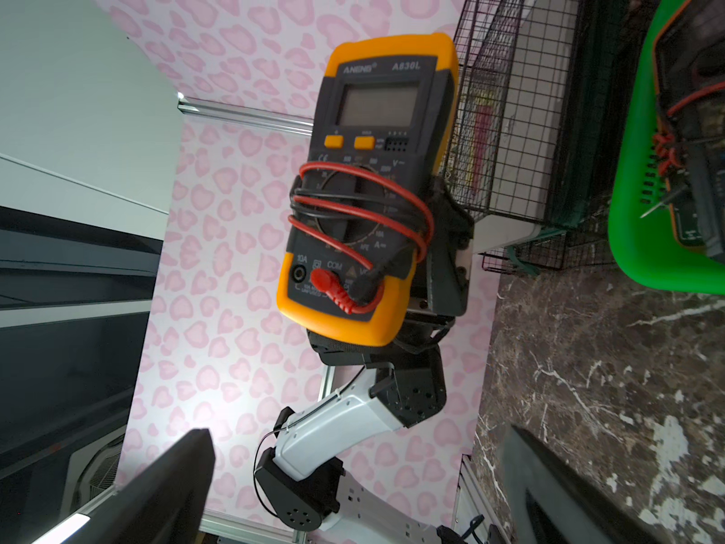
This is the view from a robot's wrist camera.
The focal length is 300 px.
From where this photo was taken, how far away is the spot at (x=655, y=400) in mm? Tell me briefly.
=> 321 mm or so.
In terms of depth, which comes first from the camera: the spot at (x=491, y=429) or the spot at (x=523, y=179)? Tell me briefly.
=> Closer: the spot at (x=523, y=179)
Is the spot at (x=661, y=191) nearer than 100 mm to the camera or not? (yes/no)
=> no
